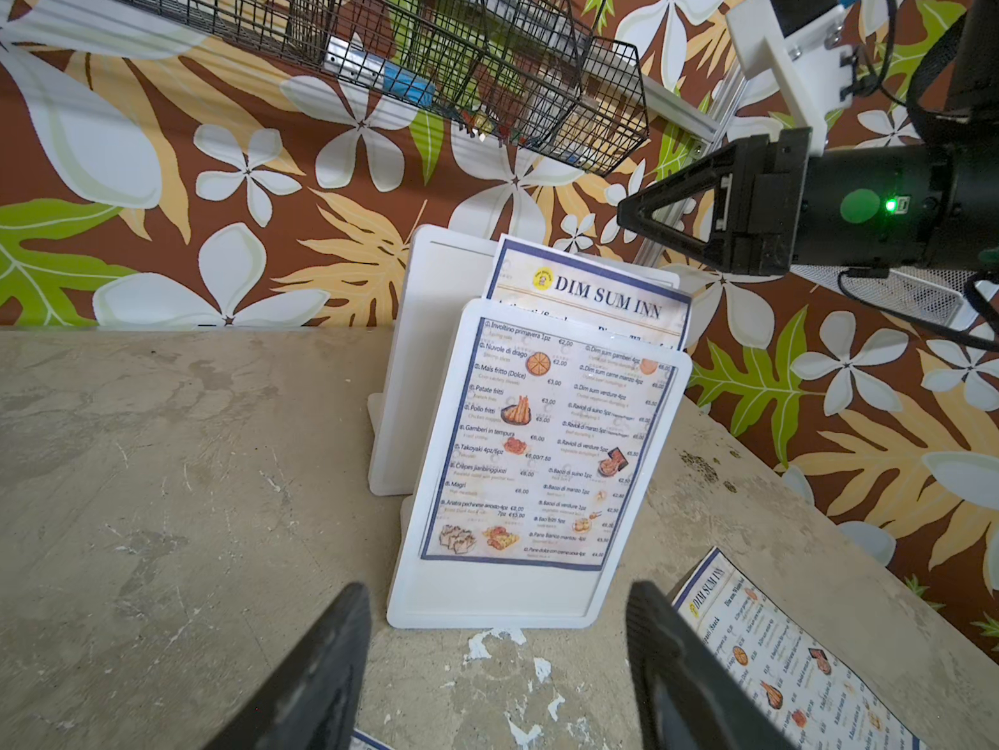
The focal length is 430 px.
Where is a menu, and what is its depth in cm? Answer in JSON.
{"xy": [560, 402], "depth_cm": 27.5}
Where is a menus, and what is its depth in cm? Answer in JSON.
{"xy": [543, 280], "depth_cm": 25.8}
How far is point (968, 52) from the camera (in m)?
0.189
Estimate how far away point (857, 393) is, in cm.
64.2
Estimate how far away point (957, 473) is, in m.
0.563
